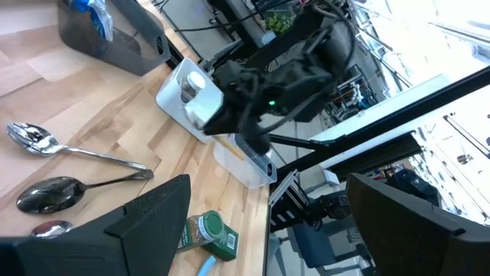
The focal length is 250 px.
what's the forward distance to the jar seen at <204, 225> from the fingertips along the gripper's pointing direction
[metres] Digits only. 0.213
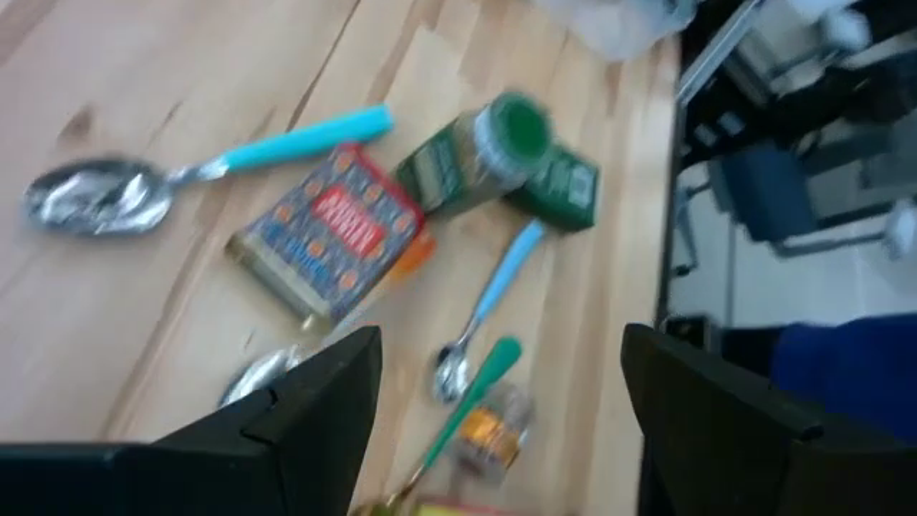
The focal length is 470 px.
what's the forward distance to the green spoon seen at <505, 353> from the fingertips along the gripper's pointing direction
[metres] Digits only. 0.195
